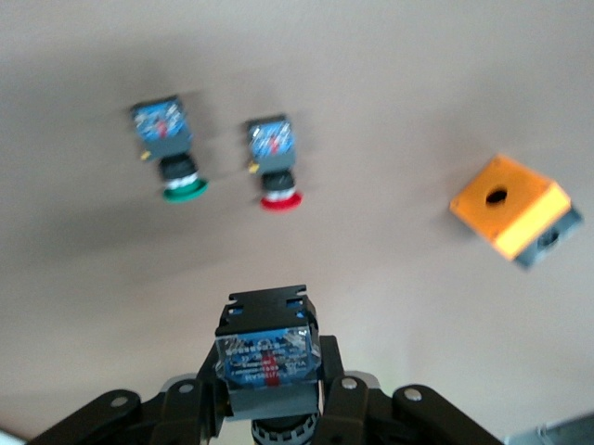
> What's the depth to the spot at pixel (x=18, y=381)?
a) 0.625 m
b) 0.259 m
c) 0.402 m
c
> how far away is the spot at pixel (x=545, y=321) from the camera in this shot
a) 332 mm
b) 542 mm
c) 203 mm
b
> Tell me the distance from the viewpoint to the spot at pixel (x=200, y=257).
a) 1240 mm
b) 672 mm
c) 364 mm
c
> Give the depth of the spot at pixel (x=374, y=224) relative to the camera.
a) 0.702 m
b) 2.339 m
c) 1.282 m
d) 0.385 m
d
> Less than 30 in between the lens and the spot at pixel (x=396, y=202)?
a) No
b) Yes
b
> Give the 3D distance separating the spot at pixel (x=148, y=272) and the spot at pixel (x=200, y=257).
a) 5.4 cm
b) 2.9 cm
a
